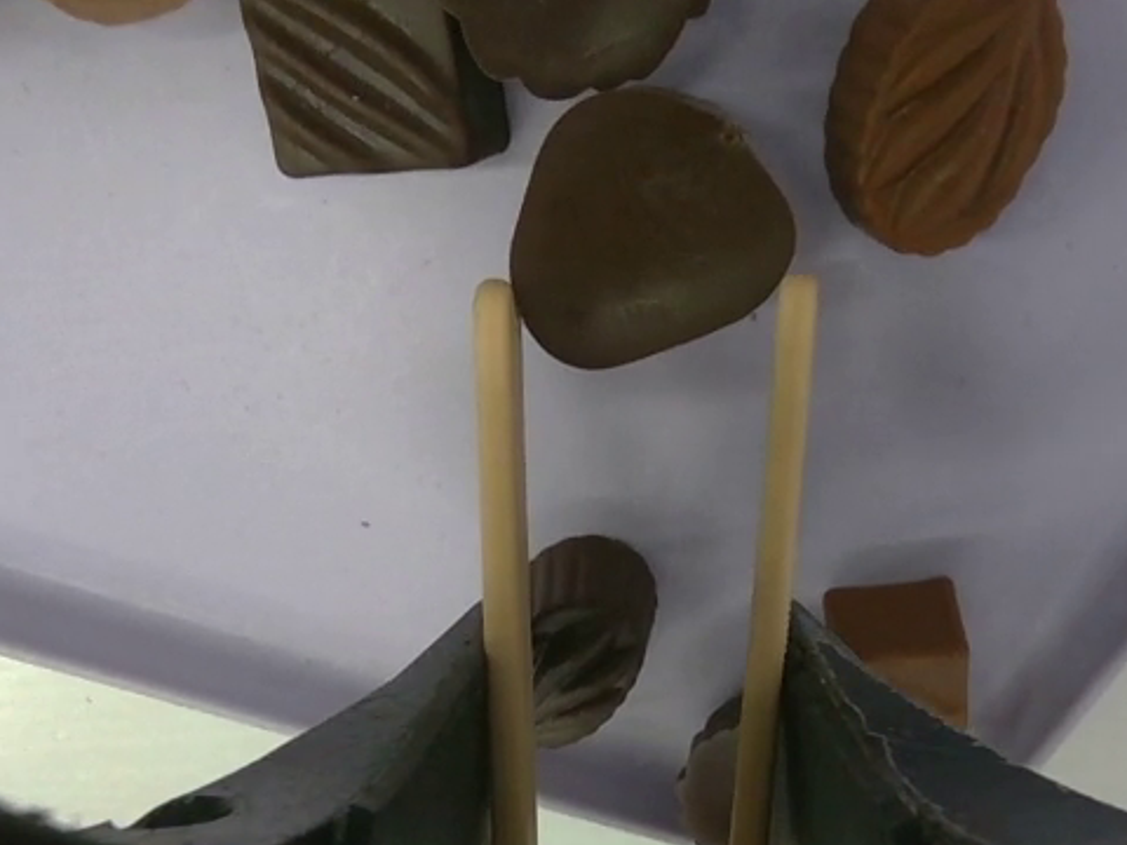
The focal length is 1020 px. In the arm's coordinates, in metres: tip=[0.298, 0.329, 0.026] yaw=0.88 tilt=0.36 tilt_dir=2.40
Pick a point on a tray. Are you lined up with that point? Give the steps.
Tray: pixel (69, 372)
Going straight down, the gripper lands at: (636, 596)
Gap right in the image ≈ -0.081 m
Gap up in the image ≈ 0.033 m
Image right, in the arm's axes = (cos(yaw), sin(yaw)) = (cos(0.88), sin(0.88)) = (0.637, 0.771)
Image up, in the arm's axes = (-sin(yaw), cos(yaw)) = (-0.771, 0.637)
Move = gap right × image right + gap up × image up = -0.081 × (0.637, 0.771) + 0.033 × (-0.771, 0.637) = (-0.077, -0.041) m
Target = tip + move = (0.298, 0.329) + (-0.077, -0.041) = (0.221, 0.288) m
Length of the move = √((-0.077)² + (-0.041)²) = 0.087 m
Lined up (within 0.02 m)? 0.087 ≥ 0.02, so no
